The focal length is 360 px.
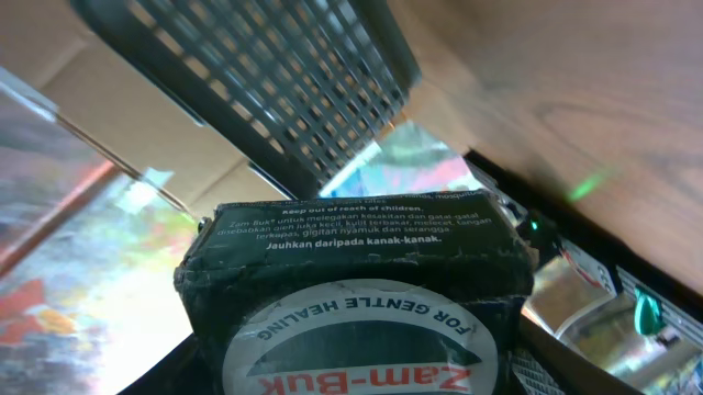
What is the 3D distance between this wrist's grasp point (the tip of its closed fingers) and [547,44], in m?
0.26

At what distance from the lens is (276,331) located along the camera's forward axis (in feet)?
0.21

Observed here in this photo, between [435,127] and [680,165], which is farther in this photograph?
[435,127]

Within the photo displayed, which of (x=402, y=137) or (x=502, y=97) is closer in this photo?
(x=502, y=97)

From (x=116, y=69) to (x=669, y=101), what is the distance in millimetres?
881

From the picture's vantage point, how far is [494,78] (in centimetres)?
35.9

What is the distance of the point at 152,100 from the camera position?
0.79 metres

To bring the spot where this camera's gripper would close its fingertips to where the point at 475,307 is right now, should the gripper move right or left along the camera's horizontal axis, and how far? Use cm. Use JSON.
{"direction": "right", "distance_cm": 2.3}

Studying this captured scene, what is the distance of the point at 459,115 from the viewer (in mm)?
546

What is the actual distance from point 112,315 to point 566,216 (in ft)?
3.76

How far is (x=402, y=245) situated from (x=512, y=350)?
0.03 metres

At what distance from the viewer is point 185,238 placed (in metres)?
0.96

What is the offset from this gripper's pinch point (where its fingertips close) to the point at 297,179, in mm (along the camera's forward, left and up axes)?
(444, 77, 60)

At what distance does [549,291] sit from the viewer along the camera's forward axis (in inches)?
61.58

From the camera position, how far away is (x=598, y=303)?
141.6cm

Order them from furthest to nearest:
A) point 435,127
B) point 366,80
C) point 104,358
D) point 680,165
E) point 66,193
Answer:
point 104,358 → point 66,193 → point 435,127 → point 366,80 → point 680,165

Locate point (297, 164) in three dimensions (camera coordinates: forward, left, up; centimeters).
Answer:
(53.0, 7.6, 4.7)

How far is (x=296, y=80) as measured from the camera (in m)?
0.46

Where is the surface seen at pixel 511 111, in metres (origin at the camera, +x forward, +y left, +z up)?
(0.380, -0.174, 0.090)

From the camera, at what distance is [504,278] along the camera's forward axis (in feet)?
0.20

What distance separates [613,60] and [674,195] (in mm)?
115

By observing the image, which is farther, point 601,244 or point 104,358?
point 104,358

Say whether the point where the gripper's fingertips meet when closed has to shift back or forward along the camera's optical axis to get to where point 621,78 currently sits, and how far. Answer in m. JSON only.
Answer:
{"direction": "forward", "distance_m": 0.121}

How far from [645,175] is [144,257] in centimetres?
105.2

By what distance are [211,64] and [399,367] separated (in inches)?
16.71

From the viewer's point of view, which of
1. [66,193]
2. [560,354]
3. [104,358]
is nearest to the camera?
[560,354]

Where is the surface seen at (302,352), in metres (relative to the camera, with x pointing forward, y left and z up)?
(0.066, 0.008, -0.029)
